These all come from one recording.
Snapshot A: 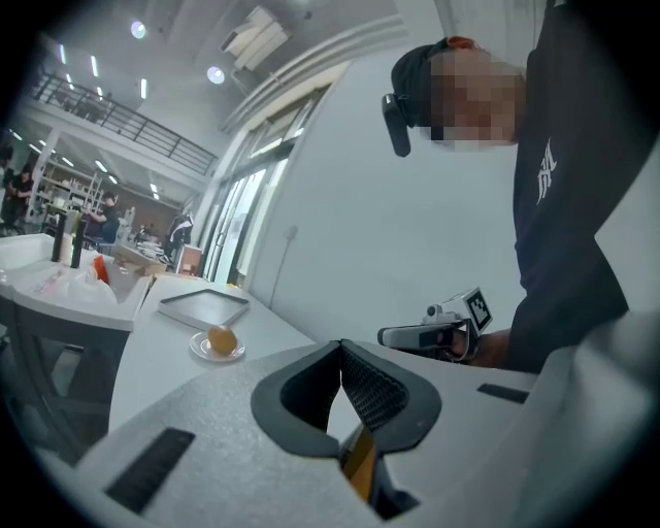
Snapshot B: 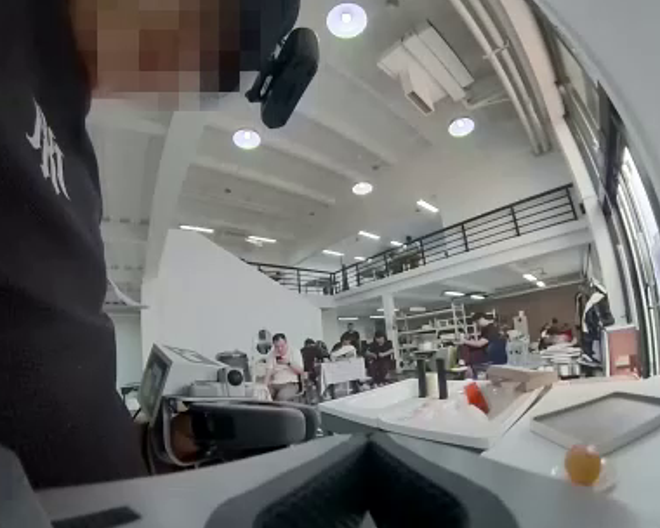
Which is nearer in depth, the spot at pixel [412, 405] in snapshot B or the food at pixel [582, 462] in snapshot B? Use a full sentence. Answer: Between the spot at pixel [412, 405] in snapshot B and the food at pixel [582, 462] in snapshot B, the one more in the foreground is the food at pixel [582, 462] in snapshot B.
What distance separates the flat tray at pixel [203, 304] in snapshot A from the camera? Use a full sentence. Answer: The flat tray at pixel [203, 304] in snapshot A sits 55.4 centimeters from the camera.
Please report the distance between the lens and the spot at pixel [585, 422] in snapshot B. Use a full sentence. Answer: The spot at pixel [585, 422] in snapshot B lies at roughly 41.5 centimeters from the camera.
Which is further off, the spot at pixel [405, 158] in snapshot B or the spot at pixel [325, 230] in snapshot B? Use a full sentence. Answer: Of the spot at pixel [405, 158] in snapshot B and the spot at pixel [325, 230] in snapshot B, the one farther from the camera is the spot at pixel [325, 230] in snapshot B.
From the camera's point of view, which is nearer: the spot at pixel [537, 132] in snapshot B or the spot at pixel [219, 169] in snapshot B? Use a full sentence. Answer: From the camera's viewpoint, the closer of the spot at pixel [537, 132] in snapshot B and the spot at pixel [219, 169] in snapshot B is the spot at pixel [537, 132] in snapshot B.
